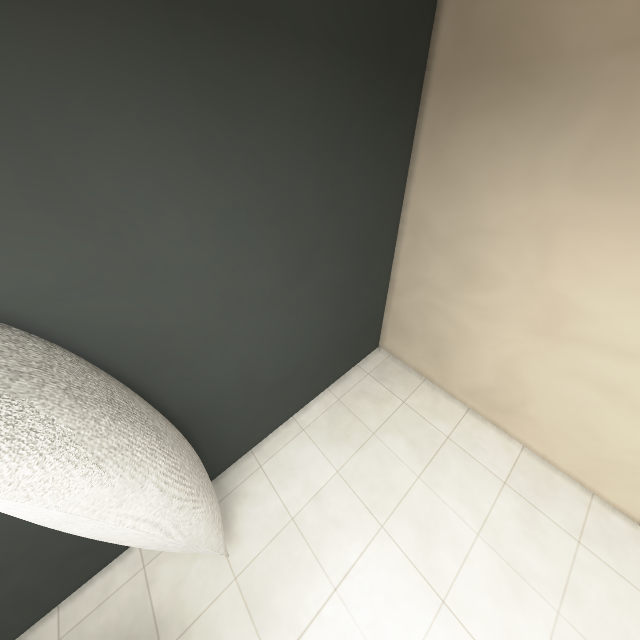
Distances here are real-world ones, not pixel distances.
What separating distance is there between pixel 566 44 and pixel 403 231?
0.871 meters

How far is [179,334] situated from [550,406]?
1942mm

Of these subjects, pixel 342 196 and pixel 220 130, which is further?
pixel 342 196

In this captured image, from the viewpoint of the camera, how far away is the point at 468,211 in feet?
3.975

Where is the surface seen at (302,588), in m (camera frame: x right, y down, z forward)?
(-0.087, 1.333, 1.191)

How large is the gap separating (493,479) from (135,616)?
2.034m

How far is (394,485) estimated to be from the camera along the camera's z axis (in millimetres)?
1487

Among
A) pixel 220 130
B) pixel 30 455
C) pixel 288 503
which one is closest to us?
pixel 30 455

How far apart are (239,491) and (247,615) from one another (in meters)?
0.517

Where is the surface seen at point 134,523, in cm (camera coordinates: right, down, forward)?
(-51.9, 56.9, 67.1)

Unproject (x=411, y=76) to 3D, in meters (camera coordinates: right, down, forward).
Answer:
(0.395, -1.052, 1.037)

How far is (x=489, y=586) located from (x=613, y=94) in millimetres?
2048

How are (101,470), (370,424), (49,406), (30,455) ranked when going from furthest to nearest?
(370,424) > (101,470) > (49,406) > (30,455)

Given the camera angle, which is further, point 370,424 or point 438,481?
point 370,424

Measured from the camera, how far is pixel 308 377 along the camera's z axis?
1721mm

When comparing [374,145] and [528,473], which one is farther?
[528,473]

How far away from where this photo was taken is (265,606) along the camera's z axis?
3.787 feet

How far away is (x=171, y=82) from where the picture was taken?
584 millimetres

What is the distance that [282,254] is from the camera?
104.8 cm

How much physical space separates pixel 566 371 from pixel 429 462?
92.7 cm

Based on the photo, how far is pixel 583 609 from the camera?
3.607 feet

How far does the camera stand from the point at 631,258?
88.4 cm

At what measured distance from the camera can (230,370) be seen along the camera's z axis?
118.3cm
